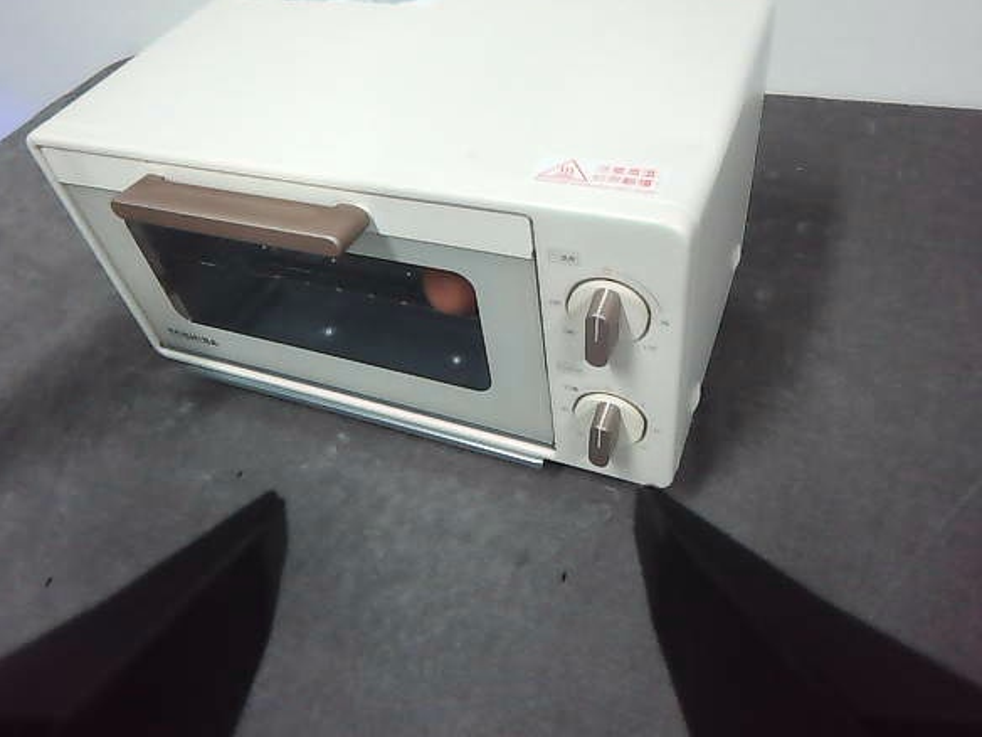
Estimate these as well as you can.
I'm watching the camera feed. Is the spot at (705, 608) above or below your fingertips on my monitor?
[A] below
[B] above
A
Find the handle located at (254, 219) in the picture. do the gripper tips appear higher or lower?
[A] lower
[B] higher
A
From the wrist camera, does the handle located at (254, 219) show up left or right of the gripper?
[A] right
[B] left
B
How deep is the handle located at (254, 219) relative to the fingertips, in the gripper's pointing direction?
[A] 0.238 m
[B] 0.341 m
A
